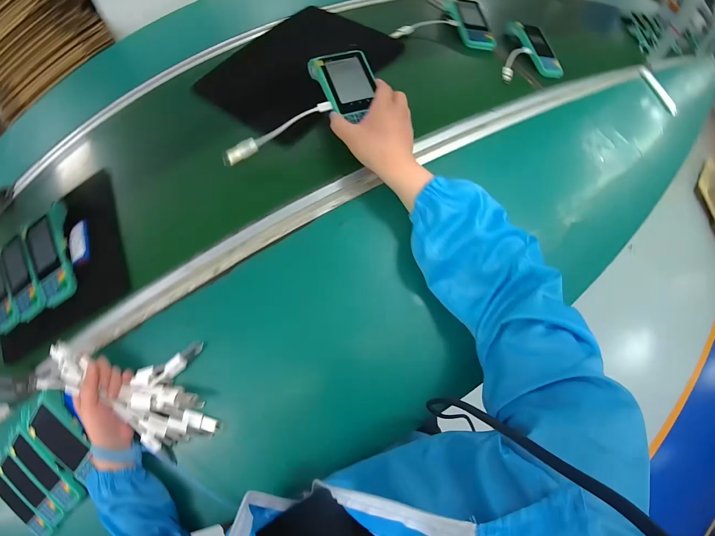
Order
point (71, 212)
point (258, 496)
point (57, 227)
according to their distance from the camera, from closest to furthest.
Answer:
point (258, 496), point (57, 227), point (71, 212)

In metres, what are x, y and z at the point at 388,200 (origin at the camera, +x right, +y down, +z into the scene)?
(0.043, -0.092, 0.458)

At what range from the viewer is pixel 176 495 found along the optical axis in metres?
0.32

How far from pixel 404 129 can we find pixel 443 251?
0.563 feet

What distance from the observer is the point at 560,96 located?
55.9cm

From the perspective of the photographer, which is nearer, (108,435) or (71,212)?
(108,435)

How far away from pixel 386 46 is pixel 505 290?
0.53 meters

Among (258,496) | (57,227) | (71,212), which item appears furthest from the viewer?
(71,212)

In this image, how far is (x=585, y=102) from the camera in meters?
0.55

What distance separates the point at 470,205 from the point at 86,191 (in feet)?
1.99

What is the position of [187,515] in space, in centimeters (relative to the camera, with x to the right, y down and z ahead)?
(-21.3, 32.6, 30.9)

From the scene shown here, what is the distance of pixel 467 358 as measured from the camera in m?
0.41

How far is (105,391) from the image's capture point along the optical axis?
30.4 cm

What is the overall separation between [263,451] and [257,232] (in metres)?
0.28

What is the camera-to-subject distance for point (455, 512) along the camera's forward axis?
183 mm

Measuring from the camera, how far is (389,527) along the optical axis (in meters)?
0.18

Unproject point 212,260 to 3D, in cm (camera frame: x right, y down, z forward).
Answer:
(-18.9, -1.1, 41.4)

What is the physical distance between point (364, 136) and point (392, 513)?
0.40 m

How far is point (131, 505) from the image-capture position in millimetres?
259

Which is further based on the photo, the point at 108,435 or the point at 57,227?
the point at 57,227

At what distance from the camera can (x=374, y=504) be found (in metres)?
0.20

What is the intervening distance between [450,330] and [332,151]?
318mm
